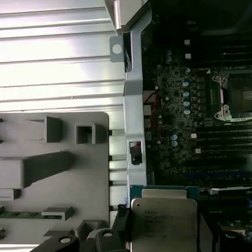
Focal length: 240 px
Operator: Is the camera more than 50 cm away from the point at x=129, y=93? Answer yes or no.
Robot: No
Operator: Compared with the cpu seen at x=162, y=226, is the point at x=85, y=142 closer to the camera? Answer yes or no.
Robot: No
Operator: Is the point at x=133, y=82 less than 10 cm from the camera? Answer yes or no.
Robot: No
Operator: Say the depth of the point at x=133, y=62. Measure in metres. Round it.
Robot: I'd say 0.22 m.
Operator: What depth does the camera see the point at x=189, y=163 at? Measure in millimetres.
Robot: Close to 337 mm.
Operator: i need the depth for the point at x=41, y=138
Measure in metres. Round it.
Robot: 0.38 m from the camera.
